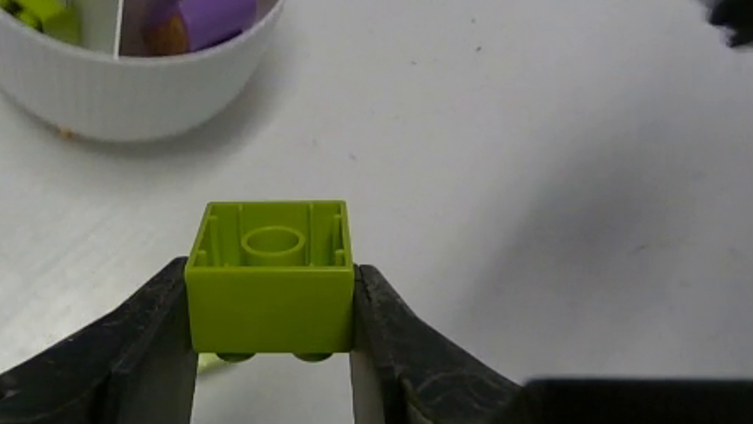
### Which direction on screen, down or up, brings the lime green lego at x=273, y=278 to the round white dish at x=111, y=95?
up

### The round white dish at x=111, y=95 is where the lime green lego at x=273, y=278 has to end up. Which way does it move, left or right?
left

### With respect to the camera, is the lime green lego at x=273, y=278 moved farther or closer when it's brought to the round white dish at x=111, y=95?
farther

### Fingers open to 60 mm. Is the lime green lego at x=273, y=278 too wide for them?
nope

